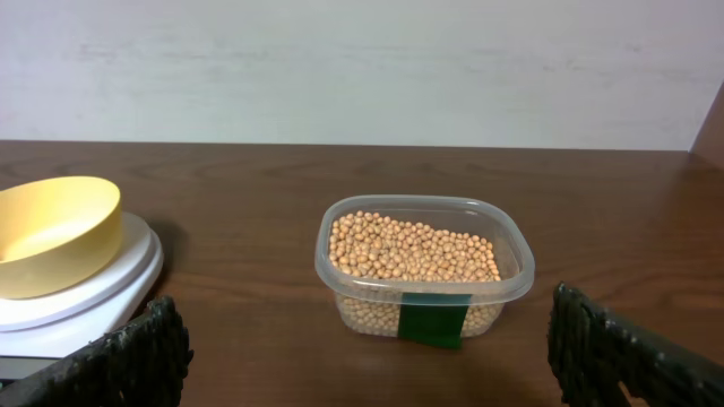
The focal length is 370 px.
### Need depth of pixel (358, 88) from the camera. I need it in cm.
57.3 centimetres

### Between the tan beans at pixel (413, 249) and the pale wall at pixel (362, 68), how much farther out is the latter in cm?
24.9 centimetres

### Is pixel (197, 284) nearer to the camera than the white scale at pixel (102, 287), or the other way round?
The white scale at pixel (102, 287)

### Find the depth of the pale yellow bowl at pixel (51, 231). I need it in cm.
32.6 centimetres

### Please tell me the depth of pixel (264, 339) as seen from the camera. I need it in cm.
28.8 centimetres

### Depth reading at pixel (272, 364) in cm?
26.9 centimetres

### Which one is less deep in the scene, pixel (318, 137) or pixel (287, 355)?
Pixel (287, 355)

